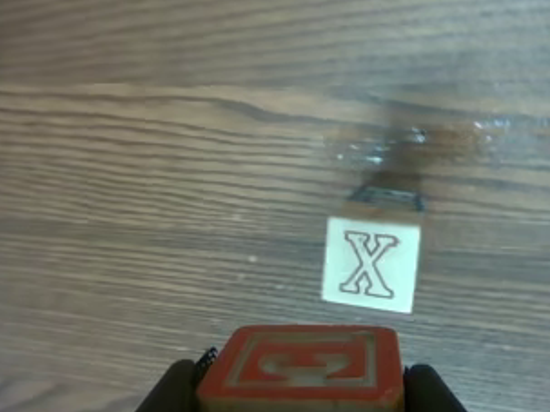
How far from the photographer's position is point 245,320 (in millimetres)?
302

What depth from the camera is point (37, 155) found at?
32.2 cm

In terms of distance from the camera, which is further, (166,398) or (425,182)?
(425,182)

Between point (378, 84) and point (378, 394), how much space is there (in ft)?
0.689

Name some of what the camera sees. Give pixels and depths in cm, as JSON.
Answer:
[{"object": "tower", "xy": [371, 264], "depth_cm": 19.0}]

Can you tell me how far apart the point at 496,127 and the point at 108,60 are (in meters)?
0.194

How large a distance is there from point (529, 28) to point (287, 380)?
8.78 inches

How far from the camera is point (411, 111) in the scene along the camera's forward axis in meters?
0.267

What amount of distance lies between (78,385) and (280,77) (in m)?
0.200

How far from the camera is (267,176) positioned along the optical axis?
0.290 m

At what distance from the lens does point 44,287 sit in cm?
33.2

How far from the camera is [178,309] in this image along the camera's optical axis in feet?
1.023

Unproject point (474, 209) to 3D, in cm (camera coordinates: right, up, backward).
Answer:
(9.2, -0.2, -26.5)

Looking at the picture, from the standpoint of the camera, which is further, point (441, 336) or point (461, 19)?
point (441, 336)

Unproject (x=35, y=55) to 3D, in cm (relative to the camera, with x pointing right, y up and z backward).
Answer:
(-12.5, 7.9, -31.5)

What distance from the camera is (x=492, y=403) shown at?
274mm

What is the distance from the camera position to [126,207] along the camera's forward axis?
312 mm

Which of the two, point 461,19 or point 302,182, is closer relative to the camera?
point 461,19
